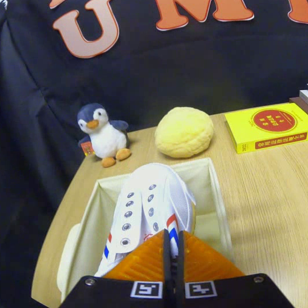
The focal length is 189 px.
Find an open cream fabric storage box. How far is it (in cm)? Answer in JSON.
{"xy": [222, 210], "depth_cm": 18.7}
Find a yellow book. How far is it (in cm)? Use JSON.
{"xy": [271, 125], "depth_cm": 48.7}
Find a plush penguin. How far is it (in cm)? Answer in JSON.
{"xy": [102, 134], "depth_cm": 55.7}
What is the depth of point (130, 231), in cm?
13.9
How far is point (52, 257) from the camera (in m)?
0.324
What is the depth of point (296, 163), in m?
0.401
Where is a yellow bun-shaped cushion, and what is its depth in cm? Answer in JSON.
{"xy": [183, 132], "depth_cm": 47.4}
